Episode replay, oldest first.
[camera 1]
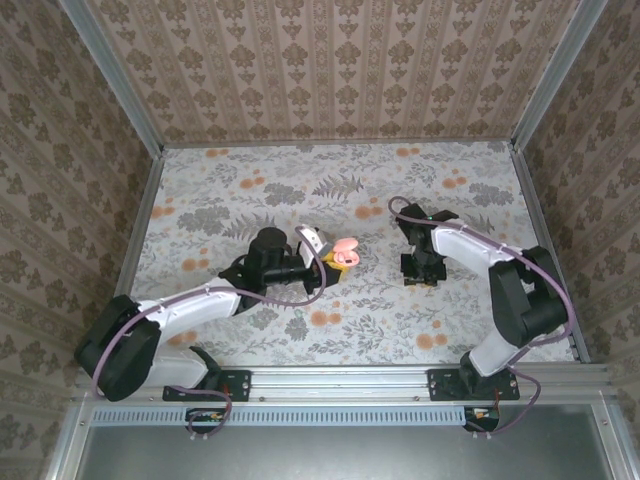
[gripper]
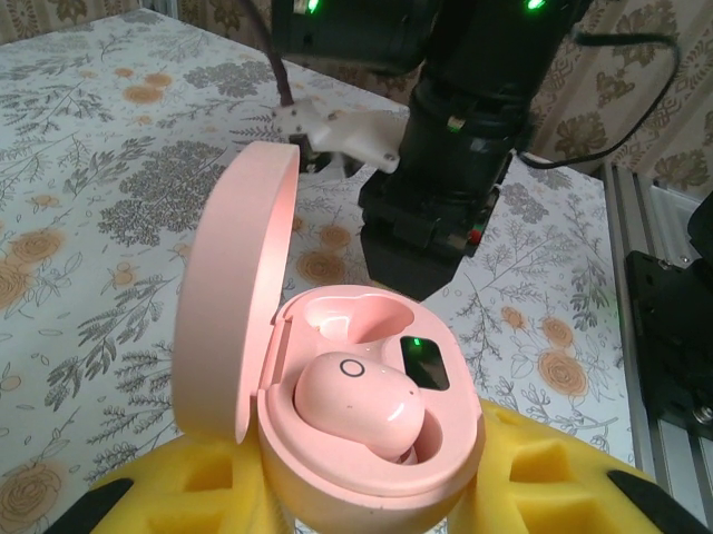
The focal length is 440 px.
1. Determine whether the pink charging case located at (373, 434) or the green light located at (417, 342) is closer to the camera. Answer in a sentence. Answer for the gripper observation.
It's the pink charging case.
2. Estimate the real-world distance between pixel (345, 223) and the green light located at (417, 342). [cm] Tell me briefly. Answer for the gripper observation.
Approximately 31.1 centimeters.
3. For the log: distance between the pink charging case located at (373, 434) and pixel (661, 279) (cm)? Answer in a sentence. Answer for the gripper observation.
It's about 46.8 centimeters.
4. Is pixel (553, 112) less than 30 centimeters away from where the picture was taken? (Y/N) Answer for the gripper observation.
N
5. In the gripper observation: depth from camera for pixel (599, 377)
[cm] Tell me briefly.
Around 33.2 centimeters.
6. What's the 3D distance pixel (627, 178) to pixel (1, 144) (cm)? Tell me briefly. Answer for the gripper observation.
71.1 centimeters or so.
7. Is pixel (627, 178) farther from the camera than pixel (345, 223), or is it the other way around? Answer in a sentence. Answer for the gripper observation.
That would be pixel (627, 178).
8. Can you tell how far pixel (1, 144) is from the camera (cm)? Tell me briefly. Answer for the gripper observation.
About 37.0 centimeters.
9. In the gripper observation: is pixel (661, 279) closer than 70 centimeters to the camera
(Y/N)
Y
